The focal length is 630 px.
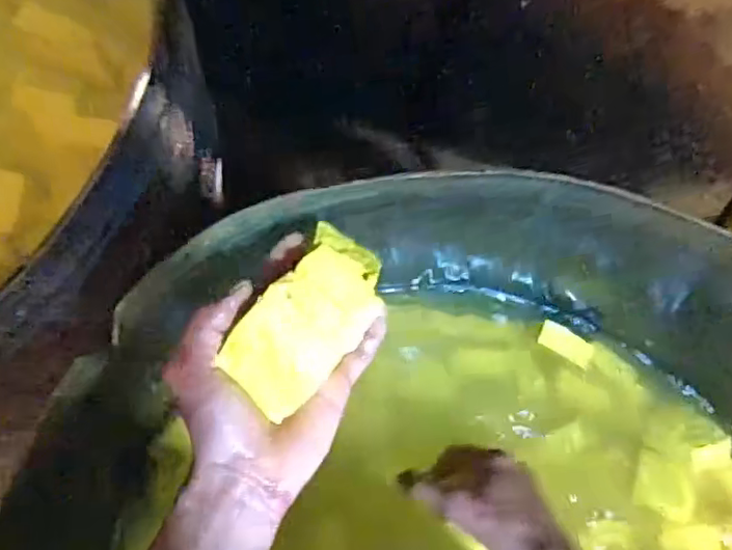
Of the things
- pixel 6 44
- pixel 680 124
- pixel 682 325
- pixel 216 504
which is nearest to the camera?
pixel 216 504

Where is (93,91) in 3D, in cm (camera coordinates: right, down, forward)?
(-22.4, -15.0, 51.3)

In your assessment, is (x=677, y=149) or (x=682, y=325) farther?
(x=677, y=149)

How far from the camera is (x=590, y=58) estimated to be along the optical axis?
3.109 ft

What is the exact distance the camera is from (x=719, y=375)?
568mm

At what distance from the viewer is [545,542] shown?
426mm

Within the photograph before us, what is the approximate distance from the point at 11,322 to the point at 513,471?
357mm

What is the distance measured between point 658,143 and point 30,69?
0.833m

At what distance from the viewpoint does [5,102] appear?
1.616ft

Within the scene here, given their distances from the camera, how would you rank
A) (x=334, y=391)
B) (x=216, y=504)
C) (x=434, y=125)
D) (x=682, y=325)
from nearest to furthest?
(x=216, y=504), (x=334, y=391), (x=682, y=325), (x=434, y=125)

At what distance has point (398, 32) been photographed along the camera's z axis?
41.82 inches

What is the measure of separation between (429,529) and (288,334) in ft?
1.021

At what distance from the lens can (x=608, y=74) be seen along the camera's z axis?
3.108 feet

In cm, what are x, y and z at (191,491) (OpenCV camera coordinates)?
(-8.9, 11.1, 30.9)

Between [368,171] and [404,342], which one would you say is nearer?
[404,342]

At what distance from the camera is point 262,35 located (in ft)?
3.573

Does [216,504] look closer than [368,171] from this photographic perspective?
Yes

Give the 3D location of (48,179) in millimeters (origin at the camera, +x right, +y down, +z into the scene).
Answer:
(-245, -74, 472)

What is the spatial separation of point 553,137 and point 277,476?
0.854m

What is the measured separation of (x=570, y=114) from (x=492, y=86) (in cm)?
12.9

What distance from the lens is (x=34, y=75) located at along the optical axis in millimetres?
507

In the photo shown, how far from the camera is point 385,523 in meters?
0.561

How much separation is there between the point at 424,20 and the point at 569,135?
0.289 metres
